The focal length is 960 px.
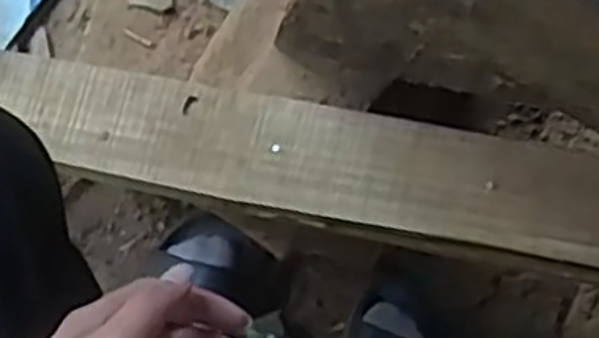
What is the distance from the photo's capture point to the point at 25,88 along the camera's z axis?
0.820 m

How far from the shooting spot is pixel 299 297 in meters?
0.954

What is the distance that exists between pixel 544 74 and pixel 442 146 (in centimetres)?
12.0

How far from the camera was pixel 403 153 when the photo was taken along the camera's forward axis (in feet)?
2.444

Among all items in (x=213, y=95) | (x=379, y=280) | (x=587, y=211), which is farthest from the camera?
(x=379, y=280)

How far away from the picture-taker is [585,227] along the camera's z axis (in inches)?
27.82

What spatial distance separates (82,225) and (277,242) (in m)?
0.251

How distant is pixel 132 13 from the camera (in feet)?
3.279

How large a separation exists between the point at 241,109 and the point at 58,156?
0.512 ft

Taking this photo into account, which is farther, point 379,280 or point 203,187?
point 379,280

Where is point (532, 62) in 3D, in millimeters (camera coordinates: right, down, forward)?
(146, -67, 630)

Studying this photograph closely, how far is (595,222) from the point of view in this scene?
0.706 m

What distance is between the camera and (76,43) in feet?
3.301

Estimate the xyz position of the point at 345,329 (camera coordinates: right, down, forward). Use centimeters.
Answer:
(4.3, 15.4, 92.3)

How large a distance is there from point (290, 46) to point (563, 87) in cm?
25.8

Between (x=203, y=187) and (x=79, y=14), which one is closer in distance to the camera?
(x=203, y=187)

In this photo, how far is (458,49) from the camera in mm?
670

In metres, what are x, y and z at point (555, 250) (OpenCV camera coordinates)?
(0.182, 0.059, 0.704)

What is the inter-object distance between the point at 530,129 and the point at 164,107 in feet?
1.282

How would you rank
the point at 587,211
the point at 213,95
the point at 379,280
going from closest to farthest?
the point at 587,211, the point at 213,95, the point at 379,280

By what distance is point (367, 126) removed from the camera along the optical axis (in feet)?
2.478

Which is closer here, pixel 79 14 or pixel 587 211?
pixel 587 211
